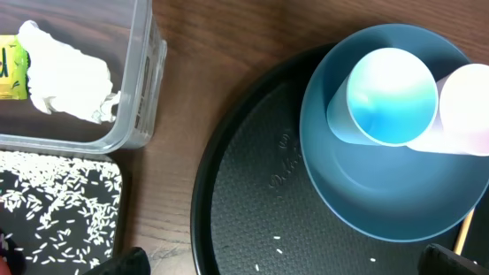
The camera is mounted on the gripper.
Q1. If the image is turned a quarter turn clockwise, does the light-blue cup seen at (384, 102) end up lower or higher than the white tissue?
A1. lower

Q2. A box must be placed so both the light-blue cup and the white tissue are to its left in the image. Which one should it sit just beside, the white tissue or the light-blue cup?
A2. the light-blue cup

